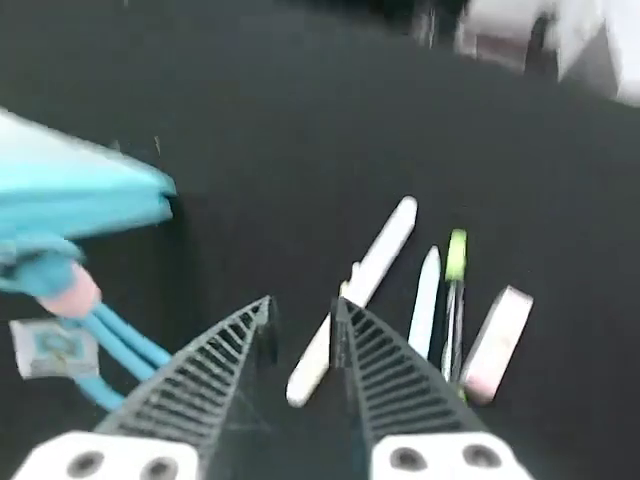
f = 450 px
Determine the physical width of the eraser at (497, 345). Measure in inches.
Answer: I'd estimate 0.8in.
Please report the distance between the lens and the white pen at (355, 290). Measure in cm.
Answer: Around 26.9cm.
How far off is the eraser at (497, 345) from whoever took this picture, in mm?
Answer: Approximately 258mm.
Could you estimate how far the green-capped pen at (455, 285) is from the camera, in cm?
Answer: Approximately 27.7cm.
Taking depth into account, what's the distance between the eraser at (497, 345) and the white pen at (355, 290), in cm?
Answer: Roughly 8.6cm.
